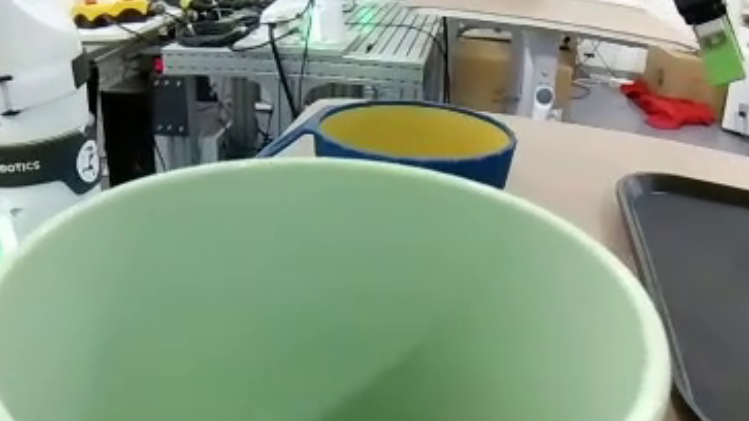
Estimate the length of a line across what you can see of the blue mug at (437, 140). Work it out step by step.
True size ≈ 8.0 cm
Edges: (309, 118), (512, 154)
Size in pixels = sqrt((512 - 309)^2 + (154 - 118)^2) = 206 px
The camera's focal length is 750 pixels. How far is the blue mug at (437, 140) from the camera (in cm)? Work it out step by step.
Distance from the camera = focal length * true size / size in pixels = 750 * 8.0 / 206 = 29.1 cm
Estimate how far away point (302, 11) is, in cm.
152.0
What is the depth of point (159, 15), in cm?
174.8
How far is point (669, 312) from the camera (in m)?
0.384
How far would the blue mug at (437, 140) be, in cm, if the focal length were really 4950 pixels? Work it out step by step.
Distance from the camera = focal length * true size / size in pixels = 4950 * 8.0 / 206 = 192.2 cm
